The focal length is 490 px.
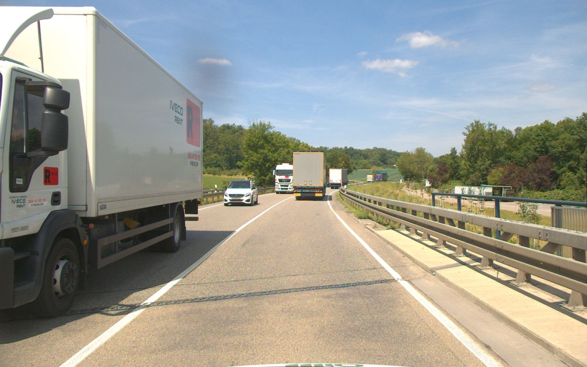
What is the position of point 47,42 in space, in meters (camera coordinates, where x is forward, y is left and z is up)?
(6.42, 3.26, 1.71)

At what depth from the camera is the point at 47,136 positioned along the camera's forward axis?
18.2 ft

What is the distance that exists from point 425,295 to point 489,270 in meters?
1.77

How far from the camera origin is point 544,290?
641 centimetres

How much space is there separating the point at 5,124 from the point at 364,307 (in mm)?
5314

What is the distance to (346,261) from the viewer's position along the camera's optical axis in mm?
9906

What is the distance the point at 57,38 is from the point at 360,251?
740 cm

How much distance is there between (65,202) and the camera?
19.3 ft

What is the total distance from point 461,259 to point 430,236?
300 centimetres

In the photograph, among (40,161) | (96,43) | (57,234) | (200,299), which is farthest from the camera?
(96,43)

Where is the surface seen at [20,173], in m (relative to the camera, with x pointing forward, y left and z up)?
(5.35, 3.02, 0.08)

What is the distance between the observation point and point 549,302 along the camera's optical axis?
19.3 feet

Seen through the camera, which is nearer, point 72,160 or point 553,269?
point 553,269

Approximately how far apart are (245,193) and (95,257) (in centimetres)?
2479

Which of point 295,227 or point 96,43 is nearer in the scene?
point 96,43

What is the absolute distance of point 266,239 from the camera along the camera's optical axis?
13448 millimetres

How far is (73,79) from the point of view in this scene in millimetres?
7138

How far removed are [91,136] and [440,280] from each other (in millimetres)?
5555

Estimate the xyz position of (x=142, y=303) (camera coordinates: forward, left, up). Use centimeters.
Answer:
(625, 198, -149)

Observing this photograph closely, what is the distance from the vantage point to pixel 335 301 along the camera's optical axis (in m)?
6.51

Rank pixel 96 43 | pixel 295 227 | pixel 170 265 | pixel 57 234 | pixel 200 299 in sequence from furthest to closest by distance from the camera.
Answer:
pixel 295 227, pixel 170 265, pixel 96 43, pixel 200 299, pixel 57 234

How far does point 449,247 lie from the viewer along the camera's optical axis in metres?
10.7

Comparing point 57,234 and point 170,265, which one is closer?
point 57,234
